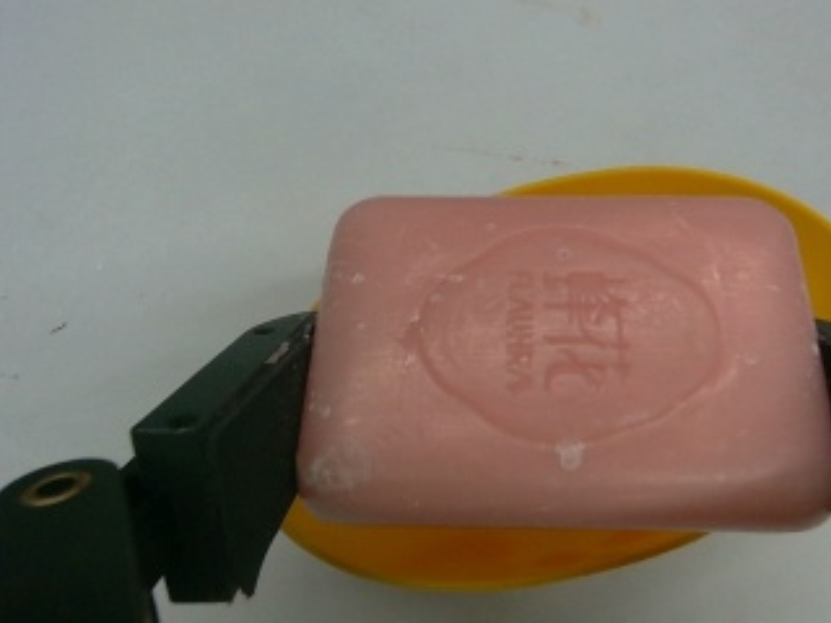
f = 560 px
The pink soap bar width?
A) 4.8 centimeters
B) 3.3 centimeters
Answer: A
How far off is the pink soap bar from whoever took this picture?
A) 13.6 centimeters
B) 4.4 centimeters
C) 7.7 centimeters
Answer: C
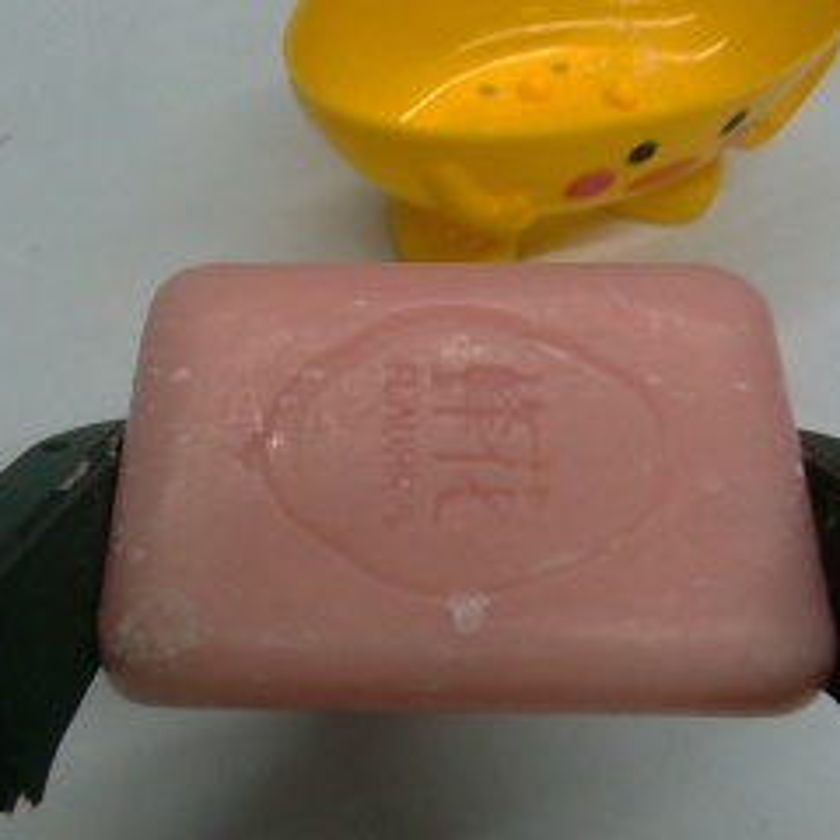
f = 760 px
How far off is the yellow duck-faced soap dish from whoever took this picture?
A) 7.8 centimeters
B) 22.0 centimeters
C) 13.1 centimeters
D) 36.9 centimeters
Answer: C
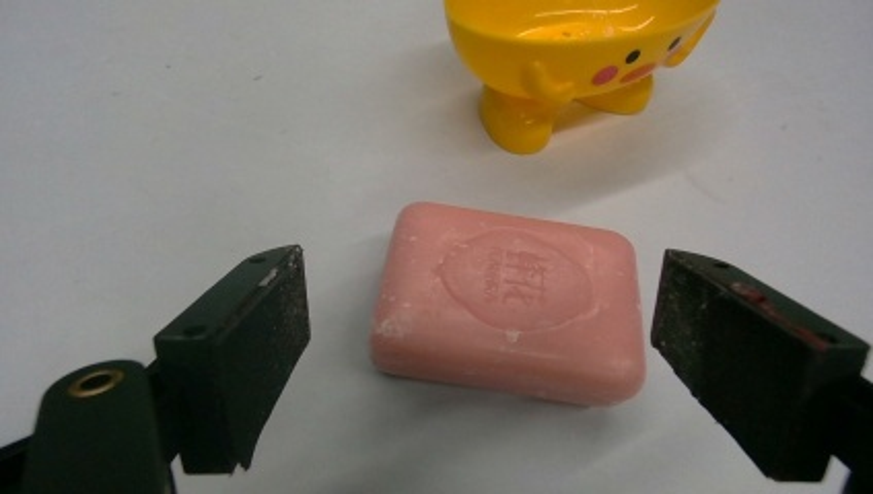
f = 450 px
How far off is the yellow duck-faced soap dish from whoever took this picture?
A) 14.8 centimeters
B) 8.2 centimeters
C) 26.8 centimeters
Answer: A
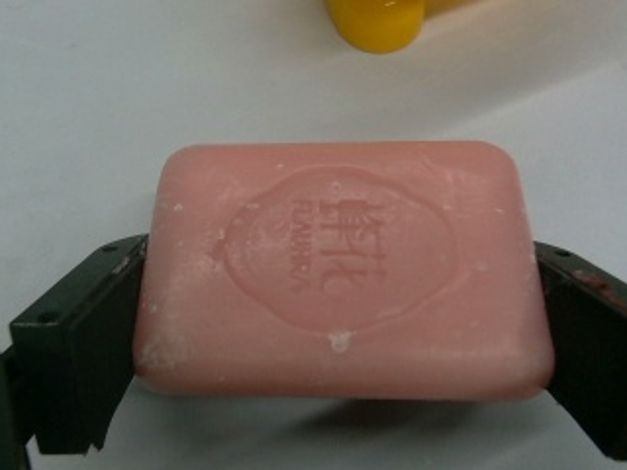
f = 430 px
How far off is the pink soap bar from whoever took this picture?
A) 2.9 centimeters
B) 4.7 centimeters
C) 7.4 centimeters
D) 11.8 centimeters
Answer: C
